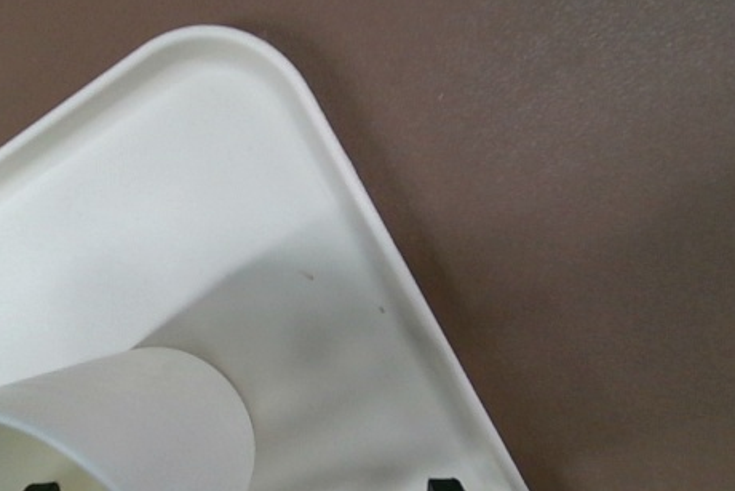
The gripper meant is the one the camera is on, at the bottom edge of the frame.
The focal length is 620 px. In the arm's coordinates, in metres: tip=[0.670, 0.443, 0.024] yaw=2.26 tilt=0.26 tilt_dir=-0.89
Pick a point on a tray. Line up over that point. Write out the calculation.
Tray: pixel (170, 199)
Spot straight below the gripper: (244, 490)
Gap right in the picture ~ -0.027 m
Gap up in the picture ~ 0.077 m
Picture right, in the arm's axes = (cos(yaw), sin(yaw)) = (cos(2.26), sin(2.26)) = (-0.636, 0.772)
Picture up, in the arm's axes = (-sin(yaw), cos(yaw)) = (-0.772, -0.636)
Move = gap right * picture right + gap up * picture up = -0.027 * (-0.636, 0.772) + 0.077 * (-0.772, -0.636) = (-0.042, -0.070) m
Goal = tip + move = (0.670, 0.443) + (-0.042, -0.070) = (0.628, 0.373) m
Length of the move = sqrt((-0.042)**2 + (-0.070)**2) = 0.082 m
Already lined up (within 0.02 m)? 0.082 >= 0.02, so no
